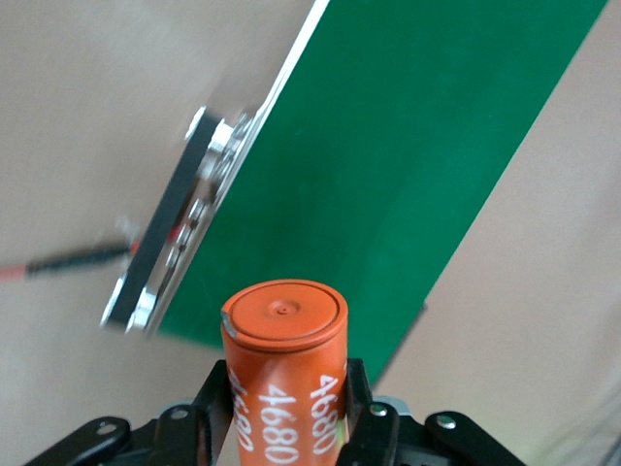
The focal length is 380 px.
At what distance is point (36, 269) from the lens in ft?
0.763

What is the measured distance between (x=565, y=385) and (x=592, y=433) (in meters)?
0.122

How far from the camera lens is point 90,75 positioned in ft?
0.693

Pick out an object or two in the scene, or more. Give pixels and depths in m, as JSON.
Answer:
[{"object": "orange cylinder", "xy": [283, 374], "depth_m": 0.119}]

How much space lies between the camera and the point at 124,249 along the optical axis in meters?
0.244

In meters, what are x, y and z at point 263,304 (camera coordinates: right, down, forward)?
(-0.018, 0.024, 0.137)

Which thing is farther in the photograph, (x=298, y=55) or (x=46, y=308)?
(x=46, y=308)

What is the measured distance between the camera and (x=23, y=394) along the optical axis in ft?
0.837

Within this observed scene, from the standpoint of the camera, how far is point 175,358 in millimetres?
283

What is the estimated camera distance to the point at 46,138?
8.42 inches

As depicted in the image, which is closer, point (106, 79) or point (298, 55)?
point (298, 55)

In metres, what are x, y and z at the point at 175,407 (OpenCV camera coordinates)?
(-0.043, 0.053, 0.117)

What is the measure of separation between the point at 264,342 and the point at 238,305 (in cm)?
2.5

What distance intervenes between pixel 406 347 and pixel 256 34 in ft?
0.944

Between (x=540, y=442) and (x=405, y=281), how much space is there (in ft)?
1.346

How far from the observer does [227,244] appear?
19.7 centimetres

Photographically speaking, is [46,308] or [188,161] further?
[46,308]

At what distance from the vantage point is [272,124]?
0.185m
